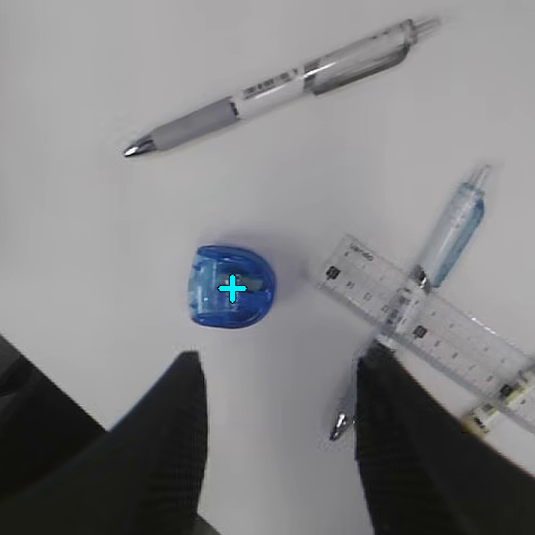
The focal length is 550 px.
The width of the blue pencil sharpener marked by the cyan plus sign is 4.0 centimetres.
